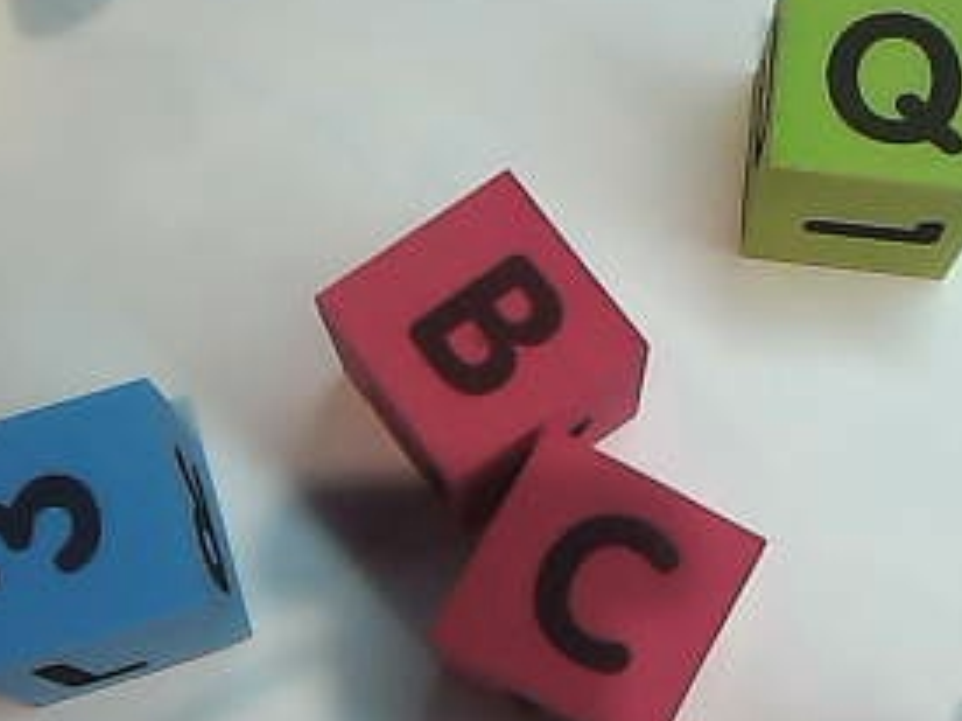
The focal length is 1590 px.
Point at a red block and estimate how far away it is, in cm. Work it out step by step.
Location: (589, 607)
Endpoints: (536, 704), (657, 482)
Apparent size = sqrt((657 - 536)^2 + (704 - 482)^2) = 253 px
Real size: about 5.0 cm
Depth = focal length * real size / apparent size = 1590 * 5.0 / 253 = 31.4 cm
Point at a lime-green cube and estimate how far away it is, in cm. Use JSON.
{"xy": [876, 110], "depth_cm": 34.3}
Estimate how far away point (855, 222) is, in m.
0.361
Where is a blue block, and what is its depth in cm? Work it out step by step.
Location: (75, 537)
Endpoints: (35, 409), (113, 682)
Apparent size = sqrt((113 - 35)^2 + (682 - 409)^2) = 284 px
Real size: about 6.0 cm
Depth = focal length * real size / apparent size = 1590 * 6.0 / 284 = 33.6 cm
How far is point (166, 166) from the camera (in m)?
0.391
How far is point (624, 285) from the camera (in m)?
0.385
